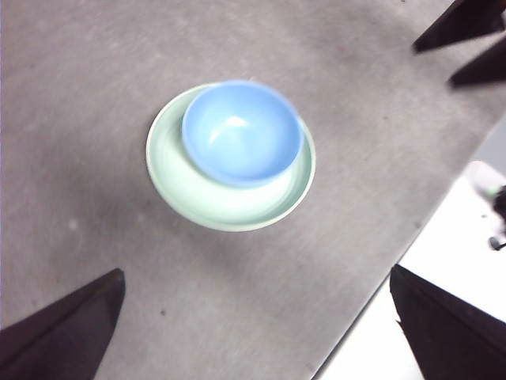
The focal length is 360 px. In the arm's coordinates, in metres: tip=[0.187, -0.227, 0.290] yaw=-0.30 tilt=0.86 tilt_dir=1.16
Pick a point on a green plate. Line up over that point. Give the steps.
Green plate: at (198, 199)
Where the gripper would land: (226, 347)
Error right in the image ≈ -0.038 m
Error up in the image ≈ 0.155 m
Image right, in the arm's axes = (cos(yaw), sin(yaw)) = (cos(-0.30), sin(-0.30)) = (0.955, -0.296)
Image up, in the arm's axes = (-sin(yaw), cos(yaw)) = (0.296, 0.955)
Move = error right * image right + error up * image up = -0.038 * (0.955, -0.296) + 0.155 * (0.296, 0.955) = (0.010, 0.159) m
New position = tip + move = (0.187, -0.227) + (0.010, 0.159) = (0.197, -0.068) m
Length of the move = sqrt(0.010^2 + 0.159^2) = 0.159 m
Lined up already (within 0.02 m)? 0.159 >= 0.02, so no
